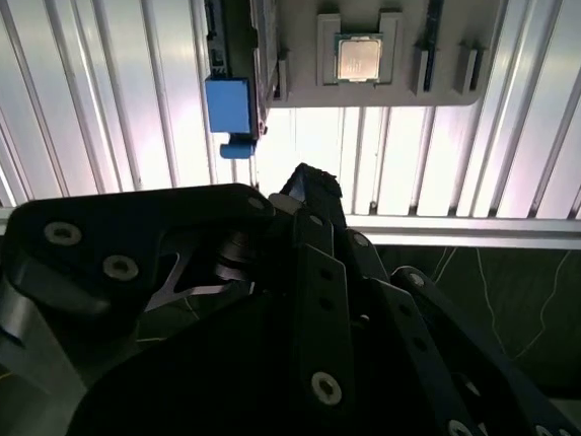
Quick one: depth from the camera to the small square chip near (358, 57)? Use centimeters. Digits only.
31.3

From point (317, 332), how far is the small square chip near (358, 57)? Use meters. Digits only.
0.284

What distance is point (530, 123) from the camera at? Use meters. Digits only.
0.357

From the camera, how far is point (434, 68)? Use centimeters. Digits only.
30.4

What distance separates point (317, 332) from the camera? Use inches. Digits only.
2.9

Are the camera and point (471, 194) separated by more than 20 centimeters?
Yep

